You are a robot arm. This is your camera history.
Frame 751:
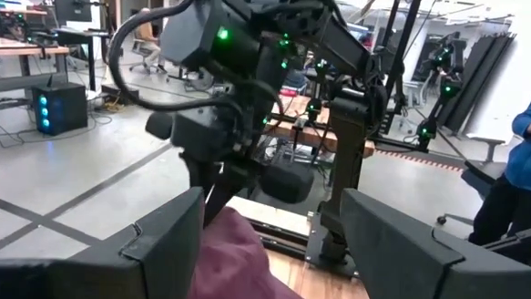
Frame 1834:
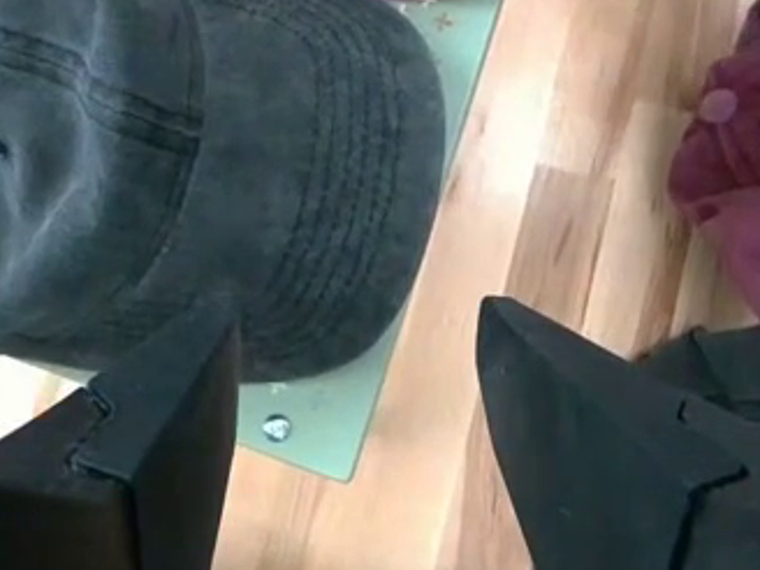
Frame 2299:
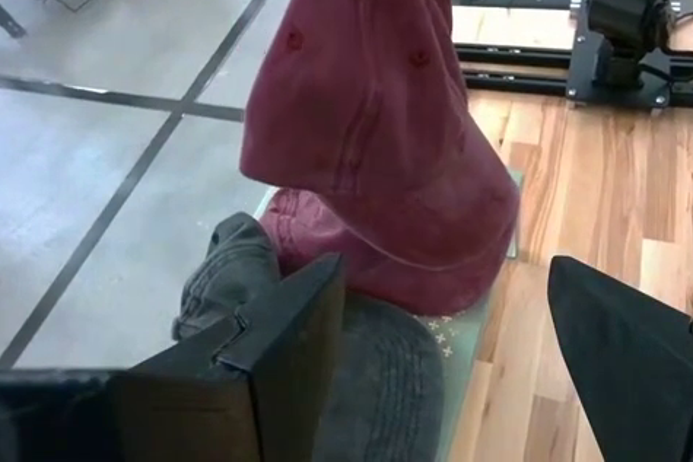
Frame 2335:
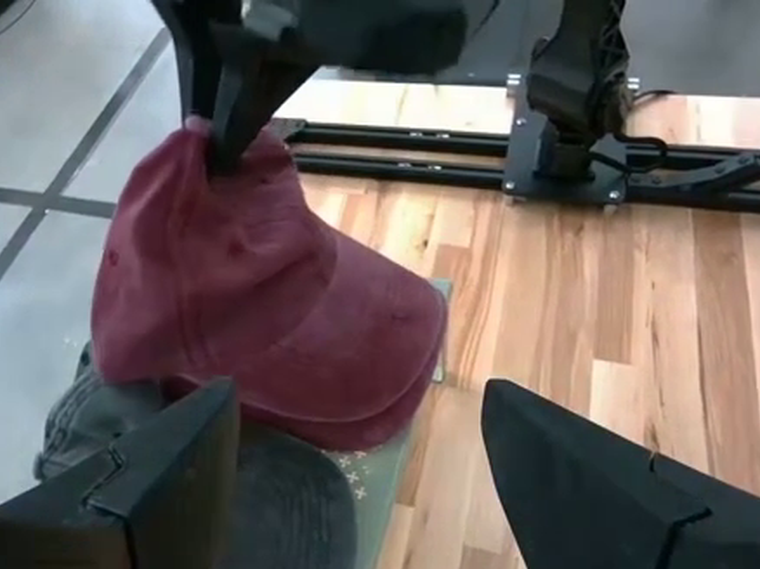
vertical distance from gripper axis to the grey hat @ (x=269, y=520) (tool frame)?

Approximately 15 centimeters down.

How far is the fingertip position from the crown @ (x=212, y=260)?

About 19 centimeters.

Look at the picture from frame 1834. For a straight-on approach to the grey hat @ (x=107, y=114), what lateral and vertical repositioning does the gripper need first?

6 centimeters to the left and 1 centimeter up in the gripper frame.

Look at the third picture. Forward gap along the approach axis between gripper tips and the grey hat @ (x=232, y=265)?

The grey hat @ (x=232, y=265) is 18 centimeters ahead.

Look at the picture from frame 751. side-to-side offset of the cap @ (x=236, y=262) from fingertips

2 centimeters to the left.

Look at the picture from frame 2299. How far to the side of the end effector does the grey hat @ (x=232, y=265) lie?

Best guess: 12 centimeters to the left.

